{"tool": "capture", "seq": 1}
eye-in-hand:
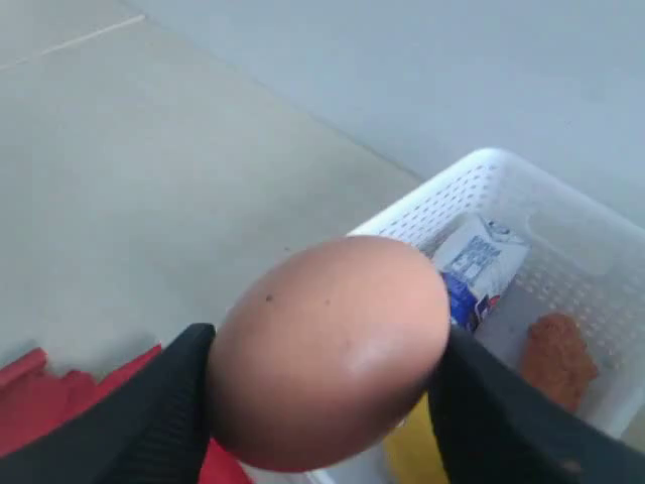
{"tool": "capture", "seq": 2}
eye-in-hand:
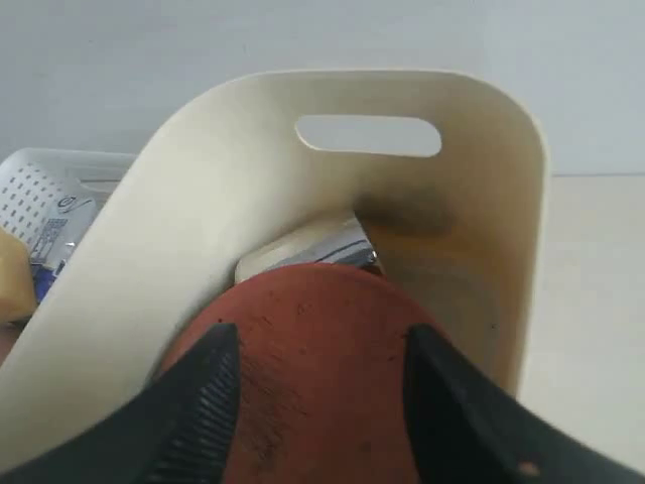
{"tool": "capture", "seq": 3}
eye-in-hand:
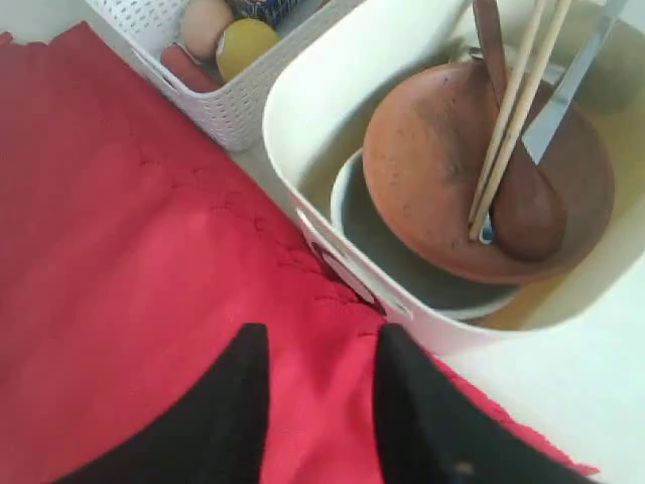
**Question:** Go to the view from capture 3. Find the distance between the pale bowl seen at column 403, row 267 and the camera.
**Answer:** 308mm.

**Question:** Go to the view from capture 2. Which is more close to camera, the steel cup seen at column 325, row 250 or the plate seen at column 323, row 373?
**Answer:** The plate.

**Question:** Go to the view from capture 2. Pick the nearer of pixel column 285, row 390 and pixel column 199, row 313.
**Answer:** Pixel column 285, row 390.

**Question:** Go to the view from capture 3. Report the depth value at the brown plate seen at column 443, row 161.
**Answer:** 303mm.

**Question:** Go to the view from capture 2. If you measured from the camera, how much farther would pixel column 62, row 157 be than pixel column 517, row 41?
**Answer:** 116mm.

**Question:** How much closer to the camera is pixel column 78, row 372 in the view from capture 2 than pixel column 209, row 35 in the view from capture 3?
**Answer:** 187mm.

